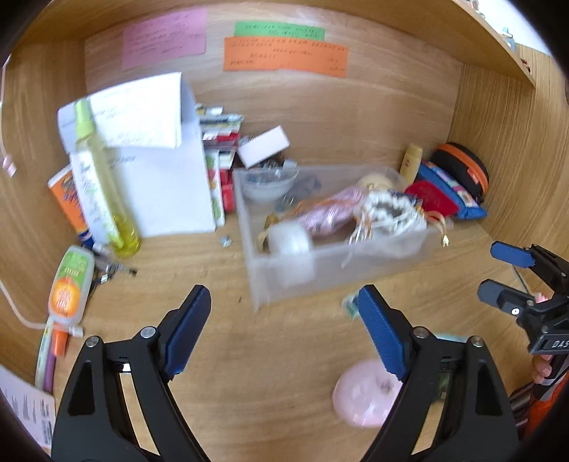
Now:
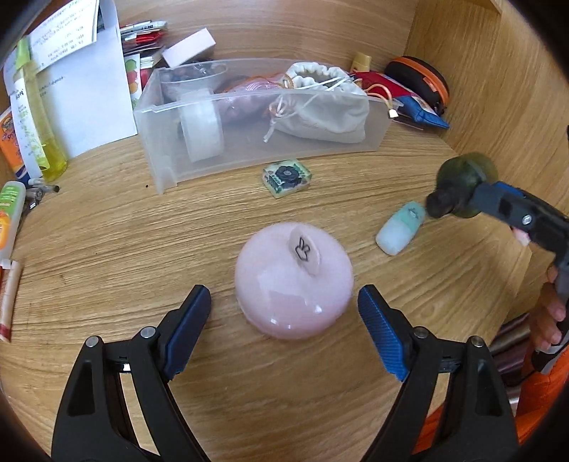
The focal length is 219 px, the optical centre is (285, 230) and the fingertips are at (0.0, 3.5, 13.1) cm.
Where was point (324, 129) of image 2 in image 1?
[390, 254]
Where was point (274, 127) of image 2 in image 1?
[352, 254]
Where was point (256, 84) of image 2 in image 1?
[334, 208]
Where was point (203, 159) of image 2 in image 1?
[295, 285]
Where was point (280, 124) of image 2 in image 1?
[356, 250]
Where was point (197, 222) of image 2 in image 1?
[291, 341]
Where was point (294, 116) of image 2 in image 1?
[368, 244]
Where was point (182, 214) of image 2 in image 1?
[277, 333]
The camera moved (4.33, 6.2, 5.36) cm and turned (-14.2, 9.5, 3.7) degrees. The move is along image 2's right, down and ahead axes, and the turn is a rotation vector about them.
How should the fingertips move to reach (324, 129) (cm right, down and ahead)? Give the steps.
Match in image 1: (390, 254)
Lens distortion: too large to triangulate
Depth by eye ≈ 18.8 cm
Right of the camera ≈ 3.7 cm
Down from the camera ≈ -9.5 cm
Offset = (right, down, depth) − fingertips = (3.7, -9.5, 18.8) − (0.0, 3.5, 13.1) = (3.7, -13.0, 5.7) cm
Would closing now pinch that exact spot? no
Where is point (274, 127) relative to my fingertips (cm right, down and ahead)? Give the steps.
Match in image 1: (352, 254)
Lens distortion: too large to triangulate
Depth by eye ≈ 16.6 cm
Right of the camera ≈ -0.9 cm
Down from the camera ≈ -8.5 cm
Offset = (right, down, depth) − fingertips = (-0.9, -8.5, 16.6) − (0.0, 3.5, 13.1) = (-0.9, -12.0, 3.5) cm
Would closing now pinch that exact spot? no
